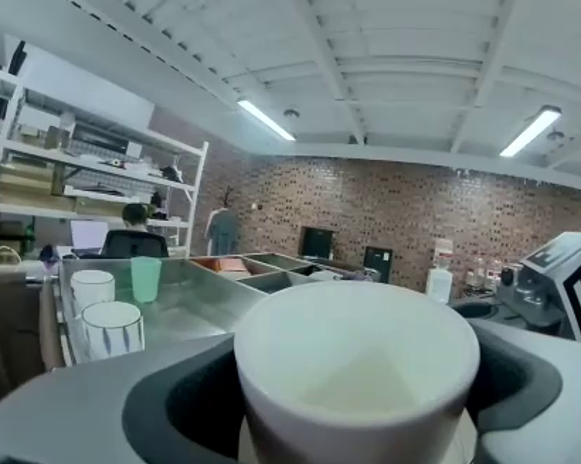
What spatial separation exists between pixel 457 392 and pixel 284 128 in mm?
3225

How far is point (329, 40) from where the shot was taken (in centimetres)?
152.4

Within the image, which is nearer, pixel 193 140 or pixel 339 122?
pixel 339 122

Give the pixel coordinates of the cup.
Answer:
[356,398]

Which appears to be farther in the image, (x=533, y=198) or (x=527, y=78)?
(x=533, y=198)

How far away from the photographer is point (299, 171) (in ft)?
12.747

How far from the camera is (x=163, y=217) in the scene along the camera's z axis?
233.7cm

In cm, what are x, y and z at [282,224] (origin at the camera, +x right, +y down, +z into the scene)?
(-14.8, -14.4, 401.7)

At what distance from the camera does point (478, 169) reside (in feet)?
7.703

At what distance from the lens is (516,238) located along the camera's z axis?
2.078 meters

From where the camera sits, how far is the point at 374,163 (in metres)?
3.226

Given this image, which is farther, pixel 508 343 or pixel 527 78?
pixel 527 78

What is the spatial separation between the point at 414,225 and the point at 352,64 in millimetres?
2406

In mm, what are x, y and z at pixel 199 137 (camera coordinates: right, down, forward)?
(-2042, -1977, 4438)

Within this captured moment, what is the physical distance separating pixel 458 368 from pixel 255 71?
9.735ft

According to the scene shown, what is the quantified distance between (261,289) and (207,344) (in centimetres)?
54.7

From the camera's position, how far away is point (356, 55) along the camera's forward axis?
162.6 cm

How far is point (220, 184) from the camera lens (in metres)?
4.779
